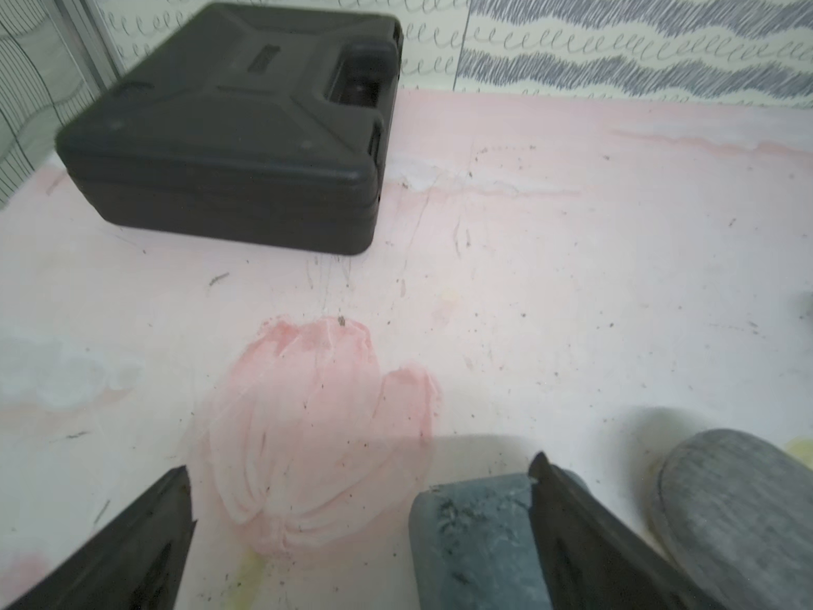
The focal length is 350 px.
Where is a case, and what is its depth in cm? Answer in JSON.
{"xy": [232, 142], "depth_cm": 19.9}
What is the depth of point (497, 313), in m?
0.21
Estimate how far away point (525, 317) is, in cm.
21.2
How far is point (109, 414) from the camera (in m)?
0.18
